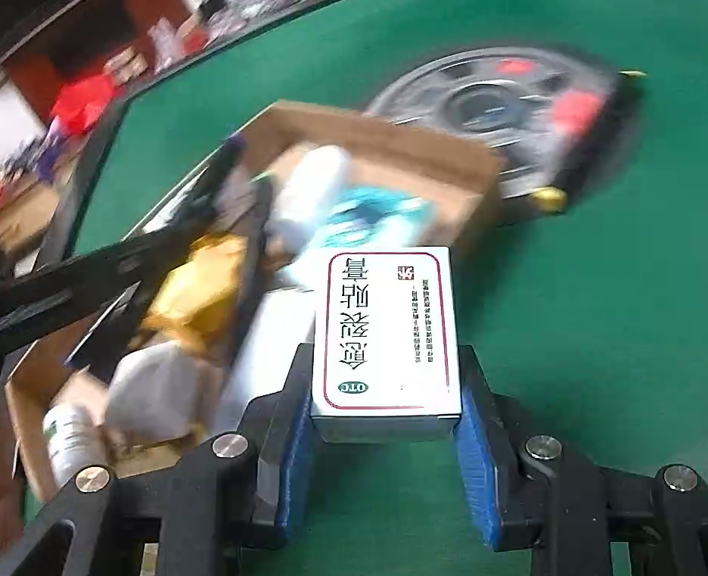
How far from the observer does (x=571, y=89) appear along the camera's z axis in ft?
0.958

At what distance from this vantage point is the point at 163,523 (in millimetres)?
63

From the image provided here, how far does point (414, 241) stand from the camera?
0.229 metres

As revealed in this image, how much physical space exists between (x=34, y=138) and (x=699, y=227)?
9.107 ft

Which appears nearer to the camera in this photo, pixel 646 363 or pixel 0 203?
pixel 646 363

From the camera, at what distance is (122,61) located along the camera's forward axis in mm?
1885

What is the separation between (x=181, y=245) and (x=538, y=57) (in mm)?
319

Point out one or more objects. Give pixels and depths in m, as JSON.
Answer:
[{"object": "black bar", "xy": [600, 138], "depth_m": 0.253}, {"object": "round grey control panel", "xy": [487, 108], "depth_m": 0.311}, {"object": "white medicine box", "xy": [387, 328], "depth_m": 0.108}, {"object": "cardboard box", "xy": [387, 138], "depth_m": 0.275}]

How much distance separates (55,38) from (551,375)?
2490mm

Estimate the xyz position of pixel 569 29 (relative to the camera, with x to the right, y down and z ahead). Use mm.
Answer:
(199, -236, 347)

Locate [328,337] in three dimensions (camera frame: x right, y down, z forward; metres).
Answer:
(-0.006, 0.011, 0.107)

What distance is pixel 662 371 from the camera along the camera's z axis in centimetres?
16.9

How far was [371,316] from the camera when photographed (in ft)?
0.358

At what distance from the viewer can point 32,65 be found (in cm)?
173.3

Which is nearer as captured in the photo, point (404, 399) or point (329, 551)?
point (404, 399)

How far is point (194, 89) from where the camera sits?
1.794 feet

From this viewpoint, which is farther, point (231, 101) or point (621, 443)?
point (231, 101)

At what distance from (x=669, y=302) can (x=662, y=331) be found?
17 mm
